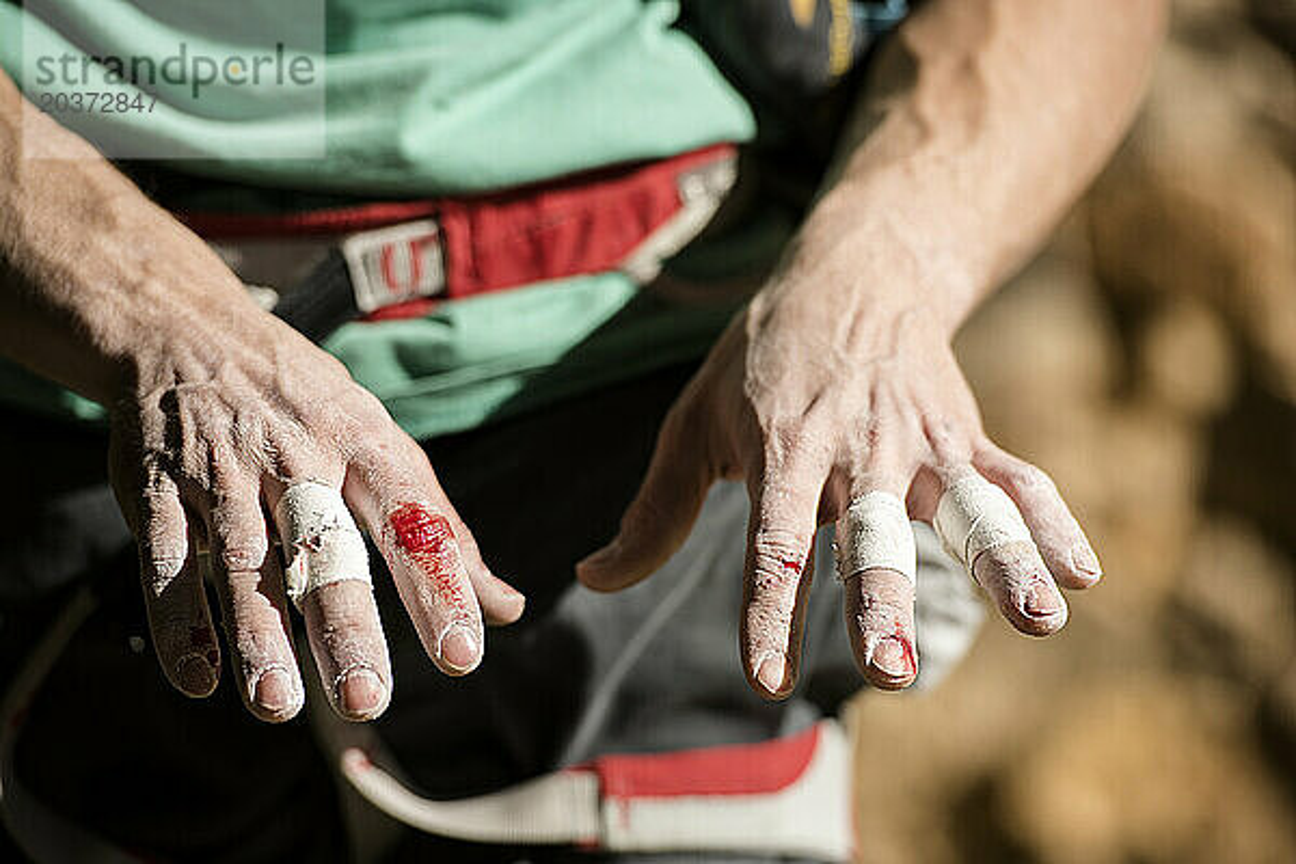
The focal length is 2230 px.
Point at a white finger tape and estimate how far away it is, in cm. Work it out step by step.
Pixel: (318, 541)
Edges: (303, 482), (329, 584)
Span in pixels = sqrt((329 - 303)^2 + (584 - 482)^2) = 105 px
True span ≈ 3.5 cm
Depth = focal length * true span / span in pixels = 2230 * 3.5 / 105 = 74.3 cm
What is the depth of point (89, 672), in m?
0.967
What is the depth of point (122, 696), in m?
0.971
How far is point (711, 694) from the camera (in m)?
1.001
